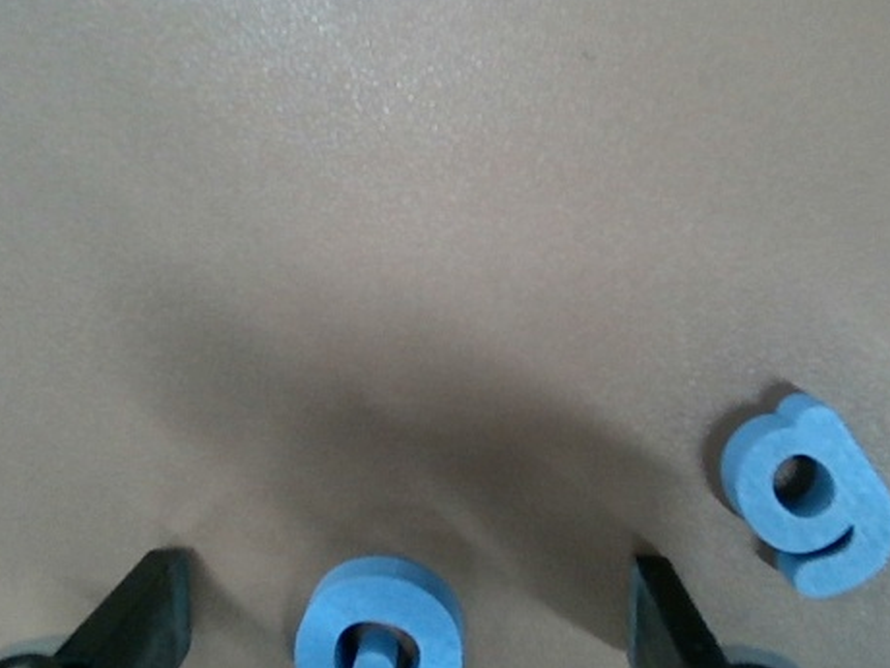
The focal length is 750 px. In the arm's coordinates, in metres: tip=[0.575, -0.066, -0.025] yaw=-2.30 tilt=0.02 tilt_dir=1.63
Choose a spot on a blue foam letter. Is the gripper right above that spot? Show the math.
Blue foam letter: pixel (349, 667)
Going straight down, the gripper lands at: (409, 592)
Error right in the image ≈ -0.011 m
Error up in the image ≈ -0.004 m
Image right, in the arm's axes = (cos(yaw), sin(yaw)) = (cos(-2.30), sin(-2.30)) = (-0.666, -0.746)
Image up, in the arm's axes = (-sin(yaw), cos(yaw)) = (0.746, -0.666)
Move = error right × image right + error up × image up = -0.011 × (-0.666, -0.746) + (-0.004) × (0.746, -0.666) = (0.004, 0.011) m
Target = tip + move = (0.575, -0.066) + (0.004, 0.011) = (0.579, -0.055) m
Length of the move = √(0.004² + 0.011²) = 0.012 m
Lined up (within 0.02 m)? 0.012 < 0.02, so yes
